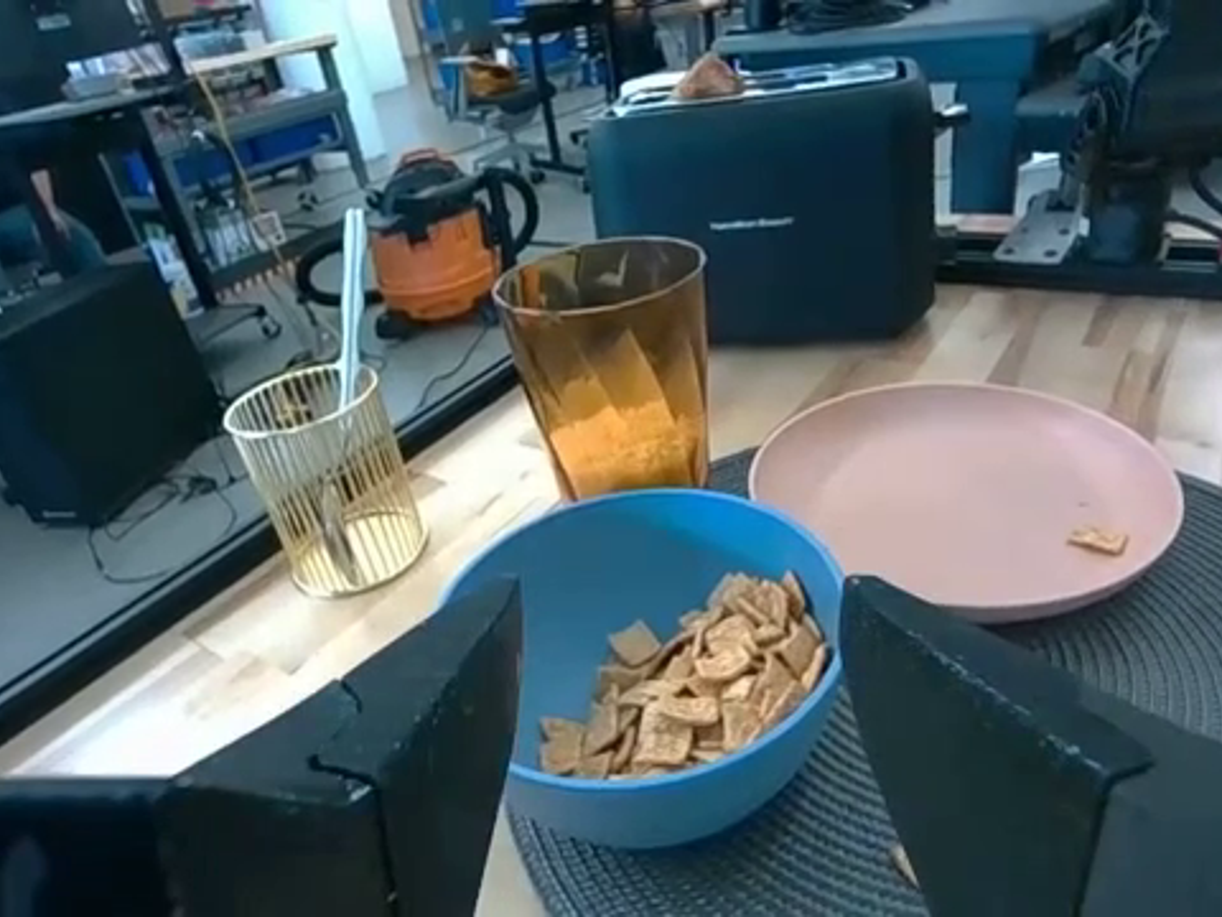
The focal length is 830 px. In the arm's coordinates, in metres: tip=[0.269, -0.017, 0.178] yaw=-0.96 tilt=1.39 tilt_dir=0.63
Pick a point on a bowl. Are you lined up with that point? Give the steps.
Bowl: at (619, 561)
Going straight down, the gripper lands: below the image
Error right in the image ≈ -0.022 m
Error up in the image ≈ 0.204 m
Image right, in the arm's axes = (cos(yaw), sin(yaw)) = (cos(-0.96), sin(-0.96)) = (0.574, -0.819)
Image up, in the arm's axes = (-sin(yaw), cos(yaw)) = (0.819, 0.574)
Move = error right × image right + error up × image up = -0.022 × (0.574, -0.819) + 0.204 × (0.819, 0.574) = (0.154, 0.135) m
Goal = tip + move = (0.269, -0.017) + (0.154, 0.135) = (0.423, 0.118) m
Distance to move = √(0.154² + 0.135²) = 0.205 m
Lined up (within 0.02 m)? 0.205 ≥ 0.02, so no
